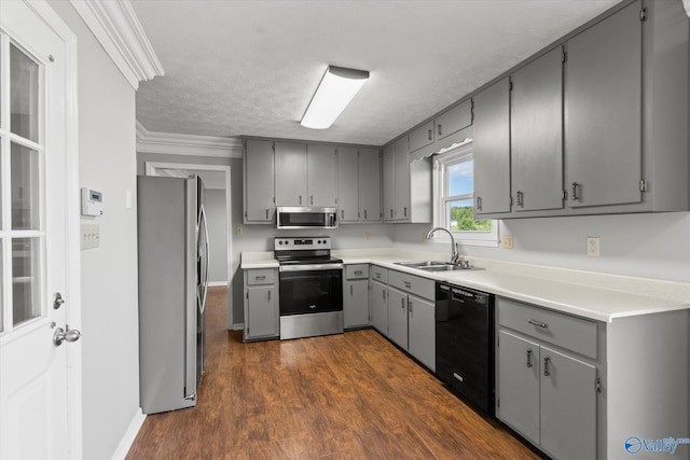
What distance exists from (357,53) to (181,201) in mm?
1550

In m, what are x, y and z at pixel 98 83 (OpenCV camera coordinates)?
(-1.24, -0.74, 1.61)

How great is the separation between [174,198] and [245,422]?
5.18ft

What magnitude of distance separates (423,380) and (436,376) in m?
0.13

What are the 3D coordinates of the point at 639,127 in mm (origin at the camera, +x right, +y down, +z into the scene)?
(1401, -487, 1521)

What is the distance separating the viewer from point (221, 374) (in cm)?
280

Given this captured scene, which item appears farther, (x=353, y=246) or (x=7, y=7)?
(x=353, y=246)

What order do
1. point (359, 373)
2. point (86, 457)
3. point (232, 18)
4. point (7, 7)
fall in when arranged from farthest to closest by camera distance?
point (359, 373)
point (232, 18)
point (86, 457)
point (7, 7)

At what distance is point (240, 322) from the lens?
4.12 meters

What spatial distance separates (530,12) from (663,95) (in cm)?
75

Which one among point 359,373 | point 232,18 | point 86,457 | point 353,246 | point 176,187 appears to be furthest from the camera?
point 353,246

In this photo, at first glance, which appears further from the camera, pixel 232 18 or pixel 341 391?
pixel 341 391

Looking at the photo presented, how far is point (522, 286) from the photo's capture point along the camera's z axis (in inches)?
81.6

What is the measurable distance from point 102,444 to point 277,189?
2.87 metres

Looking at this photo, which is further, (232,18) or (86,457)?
(232,18)

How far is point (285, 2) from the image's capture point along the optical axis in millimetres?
1586

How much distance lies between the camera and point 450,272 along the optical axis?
8.72ft

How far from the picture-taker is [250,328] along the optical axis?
3.54m

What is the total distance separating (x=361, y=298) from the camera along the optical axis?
3922mm

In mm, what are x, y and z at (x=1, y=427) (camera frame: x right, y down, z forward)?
(-993, 570, 925)

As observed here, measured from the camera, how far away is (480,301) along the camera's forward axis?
2098mm

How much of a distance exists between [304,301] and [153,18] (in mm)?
2826

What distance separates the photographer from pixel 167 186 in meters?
2.22
